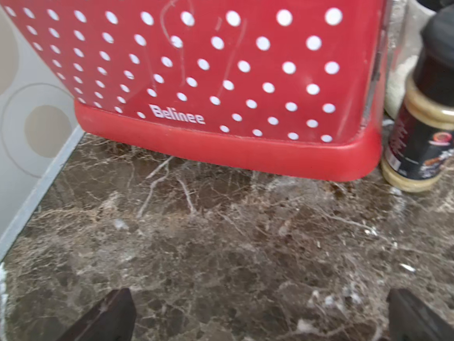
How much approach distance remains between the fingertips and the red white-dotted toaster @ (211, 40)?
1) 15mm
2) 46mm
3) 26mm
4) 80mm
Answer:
4
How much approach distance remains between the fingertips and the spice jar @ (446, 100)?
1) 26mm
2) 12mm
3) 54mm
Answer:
3
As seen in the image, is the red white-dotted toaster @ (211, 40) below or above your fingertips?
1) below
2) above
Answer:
2
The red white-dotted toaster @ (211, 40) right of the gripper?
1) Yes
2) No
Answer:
2
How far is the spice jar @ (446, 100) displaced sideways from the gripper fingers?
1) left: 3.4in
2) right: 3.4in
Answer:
2
